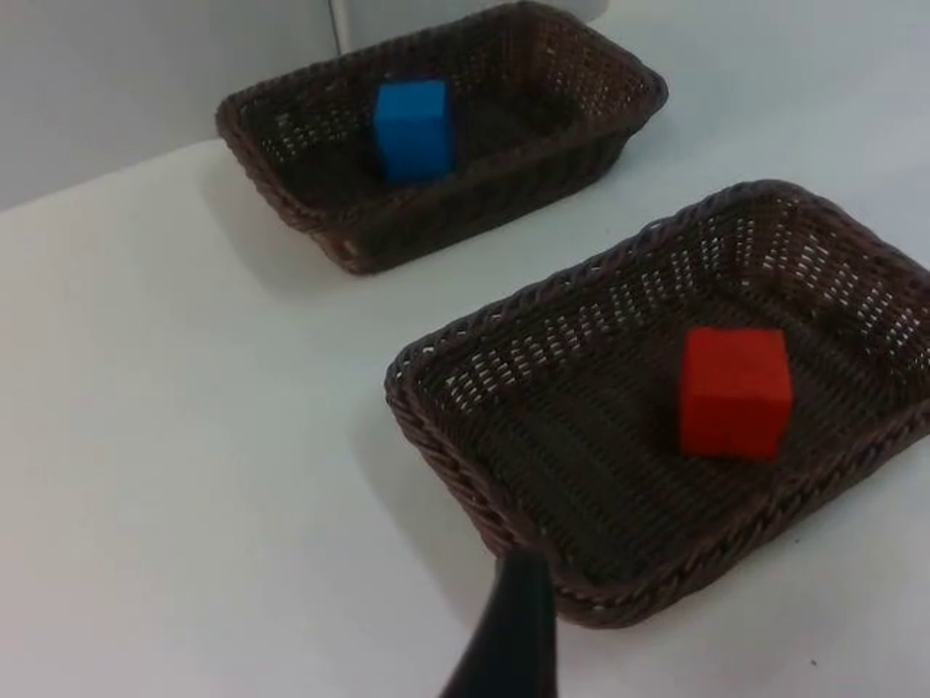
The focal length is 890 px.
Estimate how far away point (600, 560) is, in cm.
44.1
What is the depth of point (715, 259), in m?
0.55
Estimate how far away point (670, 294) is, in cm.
54.7
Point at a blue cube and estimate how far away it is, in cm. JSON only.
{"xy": [414, 134], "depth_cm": 62.8}
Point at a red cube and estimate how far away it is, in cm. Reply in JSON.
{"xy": [734, 370], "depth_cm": 45.5}
